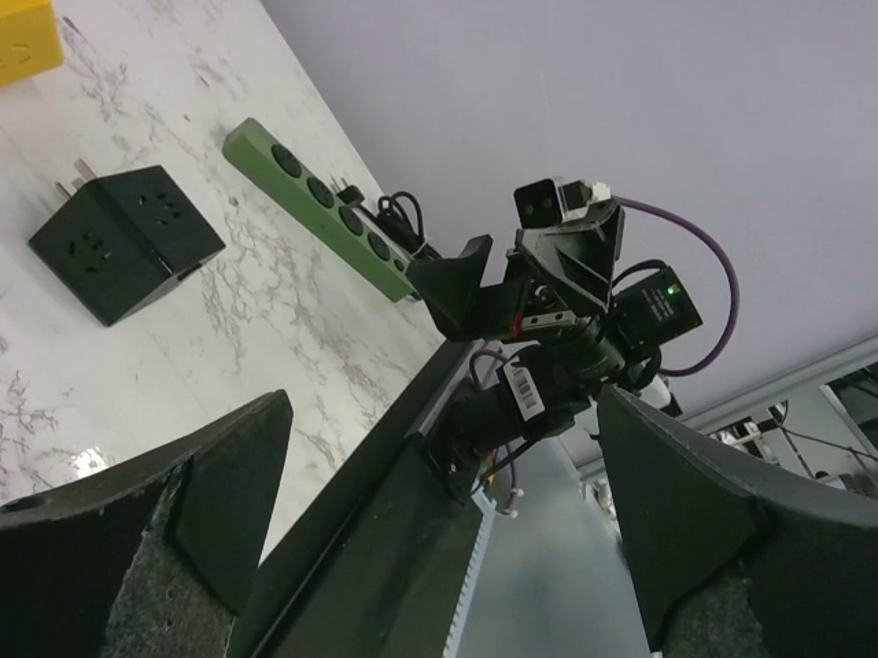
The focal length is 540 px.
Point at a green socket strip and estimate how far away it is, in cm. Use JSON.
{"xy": [251, 150], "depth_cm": 47.6}
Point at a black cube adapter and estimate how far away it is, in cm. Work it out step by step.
Location: (129, 236)
Edges: (67, 287), (183, 192)
Size in pixels = sqrt((183 - 67)^2 + (287 - 192)^2) = 150 px
Physical size ≈ 8.0 cm
Depth = focal length * physical size / size in pixels = 540 * 8.0 / 150 = 28.8 cm
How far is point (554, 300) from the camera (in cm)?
40.4
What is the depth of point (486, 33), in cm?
76.1
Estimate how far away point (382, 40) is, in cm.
79.5
